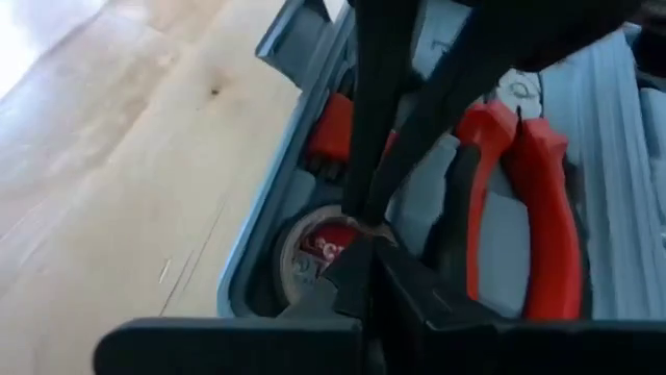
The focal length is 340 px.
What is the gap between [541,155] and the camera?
145 mm

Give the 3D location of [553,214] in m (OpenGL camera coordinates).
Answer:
(0.089, -0.010, -0.137)

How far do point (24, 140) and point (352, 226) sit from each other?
0.14m

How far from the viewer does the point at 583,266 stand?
0.431ft

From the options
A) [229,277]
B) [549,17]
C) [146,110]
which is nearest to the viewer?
[549,17]

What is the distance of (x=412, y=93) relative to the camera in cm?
11.5

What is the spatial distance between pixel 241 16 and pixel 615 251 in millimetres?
208

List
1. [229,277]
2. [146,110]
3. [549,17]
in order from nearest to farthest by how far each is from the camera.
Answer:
1. [549,17]
2. [229,277]
3. [146,110]

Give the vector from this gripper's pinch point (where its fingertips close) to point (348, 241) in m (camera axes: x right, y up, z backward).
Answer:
(-0.005, 0.000, -0.018)

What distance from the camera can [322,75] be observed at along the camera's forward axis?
14.5 cm

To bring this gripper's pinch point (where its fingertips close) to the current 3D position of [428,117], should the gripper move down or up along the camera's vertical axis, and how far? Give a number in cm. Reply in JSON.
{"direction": "up", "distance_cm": 4.2}

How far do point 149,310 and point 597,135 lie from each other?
0.665ft

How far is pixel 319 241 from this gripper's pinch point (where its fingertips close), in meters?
0.02

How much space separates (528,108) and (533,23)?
3.33 inches

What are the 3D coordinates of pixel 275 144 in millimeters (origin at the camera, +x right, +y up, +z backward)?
(-27, 21, -154)

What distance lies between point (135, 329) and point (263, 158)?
0.12 m

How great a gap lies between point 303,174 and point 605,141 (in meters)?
0.14

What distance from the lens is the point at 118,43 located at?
0.16 meters

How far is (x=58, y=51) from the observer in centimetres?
15.3

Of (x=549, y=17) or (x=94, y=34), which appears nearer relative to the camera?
(x=549, y=17)

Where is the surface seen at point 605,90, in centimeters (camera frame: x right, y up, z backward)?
(13.1, 4.8, -16.2)

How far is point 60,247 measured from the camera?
4.74 inches

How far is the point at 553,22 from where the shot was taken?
0.287 feet

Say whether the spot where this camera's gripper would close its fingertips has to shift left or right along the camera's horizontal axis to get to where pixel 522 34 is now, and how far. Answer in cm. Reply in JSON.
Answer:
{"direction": "right", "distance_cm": 3.9}

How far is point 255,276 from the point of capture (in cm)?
12.1

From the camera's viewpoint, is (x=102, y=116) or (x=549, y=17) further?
(x=102, y=116)
